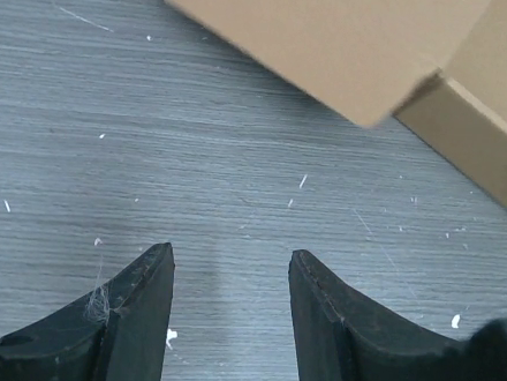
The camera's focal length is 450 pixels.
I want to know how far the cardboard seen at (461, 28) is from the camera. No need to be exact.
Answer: Roughly 10in from the viewpoint.
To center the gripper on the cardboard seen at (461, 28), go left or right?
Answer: Right.
